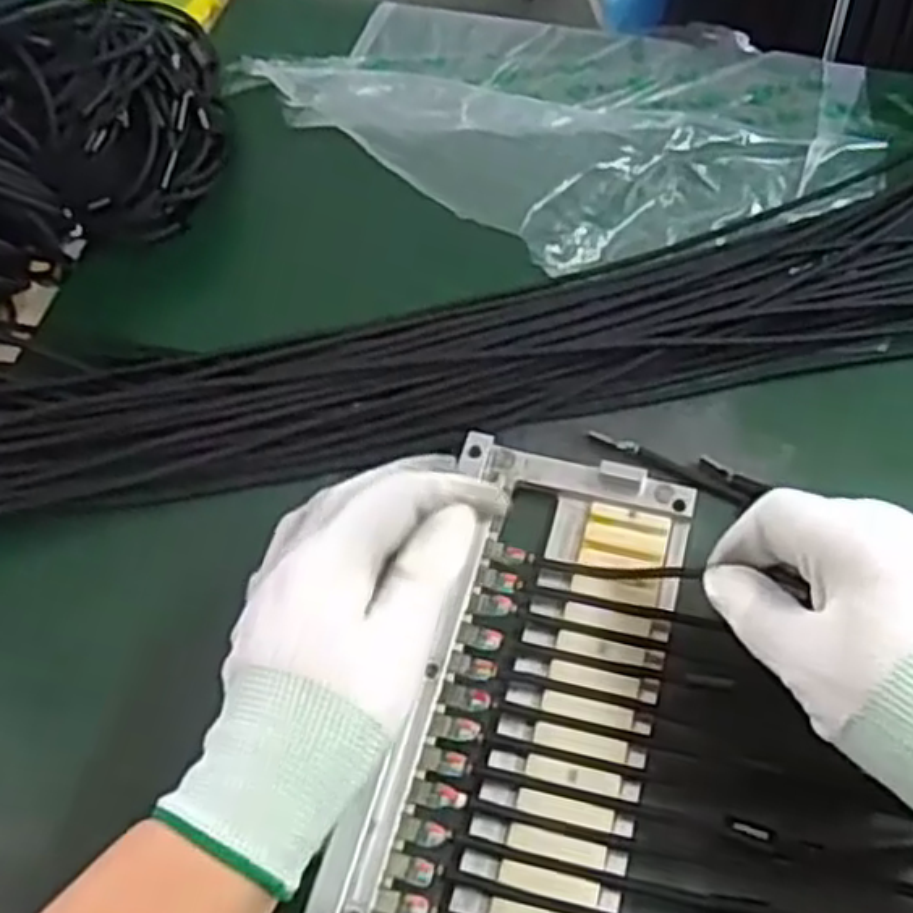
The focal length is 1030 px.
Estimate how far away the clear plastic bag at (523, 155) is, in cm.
54.0
